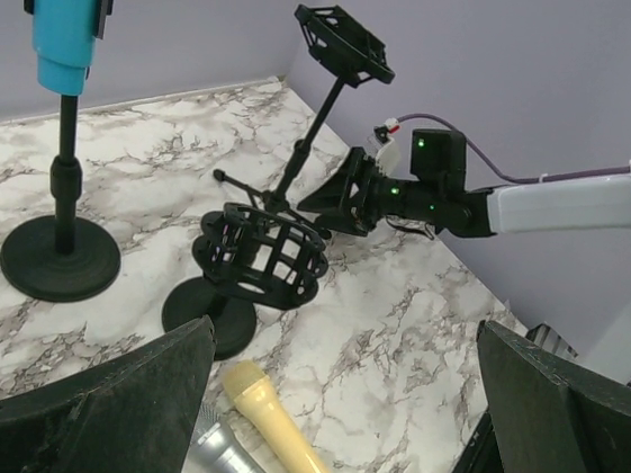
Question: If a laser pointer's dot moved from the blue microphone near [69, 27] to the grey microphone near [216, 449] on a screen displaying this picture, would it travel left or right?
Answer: Right

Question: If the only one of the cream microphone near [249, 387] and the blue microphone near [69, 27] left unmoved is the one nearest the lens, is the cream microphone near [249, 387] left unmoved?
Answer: No

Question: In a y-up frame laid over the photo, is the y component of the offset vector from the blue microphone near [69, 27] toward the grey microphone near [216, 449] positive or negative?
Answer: Negative

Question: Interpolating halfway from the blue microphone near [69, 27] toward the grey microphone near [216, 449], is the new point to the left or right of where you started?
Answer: Right

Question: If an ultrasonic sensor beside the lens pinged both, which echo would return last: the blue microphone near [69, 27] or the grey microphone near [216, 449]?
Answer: The grey microphone

